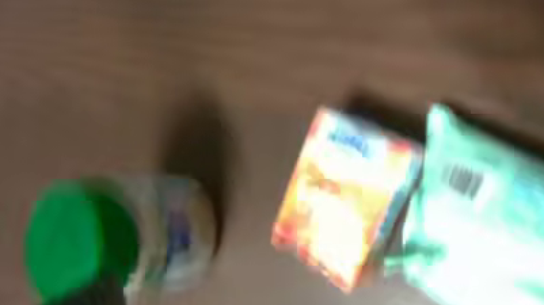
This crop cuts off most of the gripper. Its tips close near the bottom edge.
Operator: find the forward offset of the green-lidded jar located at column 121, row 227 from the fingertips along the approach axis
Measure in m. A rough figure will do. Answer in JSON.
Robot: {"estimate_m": 0.11}
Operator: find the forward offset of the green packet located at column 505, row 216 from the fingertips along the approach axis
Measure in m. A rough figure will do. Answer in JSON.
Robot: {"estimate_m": 0.08}
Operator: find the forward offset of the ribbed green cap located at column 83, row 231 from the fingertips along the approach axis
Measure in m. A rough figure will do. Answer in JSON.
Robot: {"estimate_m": 0.10}
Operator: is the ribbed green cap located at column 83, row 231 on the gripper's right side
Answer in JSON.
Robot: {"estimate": false}
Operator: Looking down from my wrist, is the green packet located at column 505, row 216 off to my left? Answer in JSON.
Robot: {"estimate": false}
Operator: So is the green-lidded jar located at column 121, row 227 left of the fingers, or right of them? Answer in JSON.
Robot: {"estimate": "left"}
